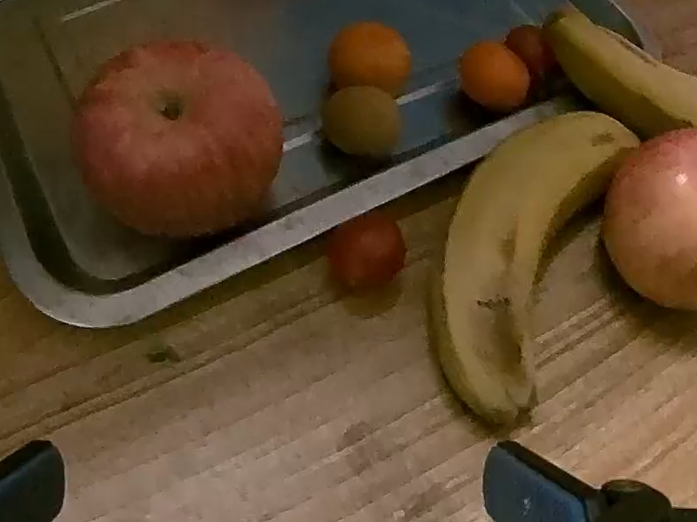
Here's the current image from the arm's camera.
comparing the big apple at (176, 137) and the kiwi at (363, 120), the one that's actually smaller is the kiwi.
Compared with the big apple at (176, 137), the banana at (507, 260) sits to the right in the photo.
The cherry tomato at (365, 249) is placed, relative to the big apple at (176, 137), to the right in this shot.
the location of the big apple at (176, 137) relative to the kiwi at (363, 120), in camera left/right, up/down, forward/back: 0.058m left, 0.017m down and 0.044m back
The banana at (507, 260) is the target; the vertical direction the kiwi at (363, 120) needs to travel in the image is down.
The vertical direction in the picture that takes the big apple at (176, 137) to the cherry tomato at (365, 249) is down.
